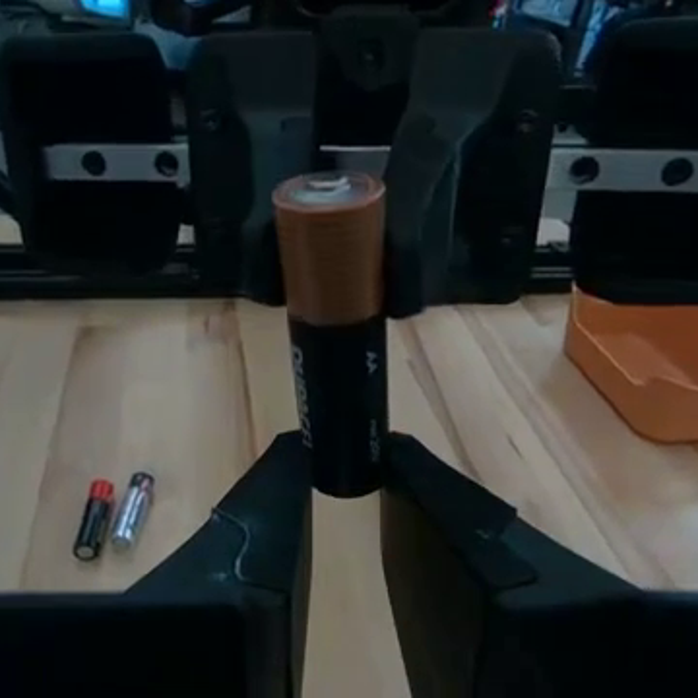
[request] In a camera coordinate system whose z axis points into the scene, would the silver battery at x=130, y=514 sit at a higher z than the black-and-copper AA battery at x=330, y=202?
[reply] yes
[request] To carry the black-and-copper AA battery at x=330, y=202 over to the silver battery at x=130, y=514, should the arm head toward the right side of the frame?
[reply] no
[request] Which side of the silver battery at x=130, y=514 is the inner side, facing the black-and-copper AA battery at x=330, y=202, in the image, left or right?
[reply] right
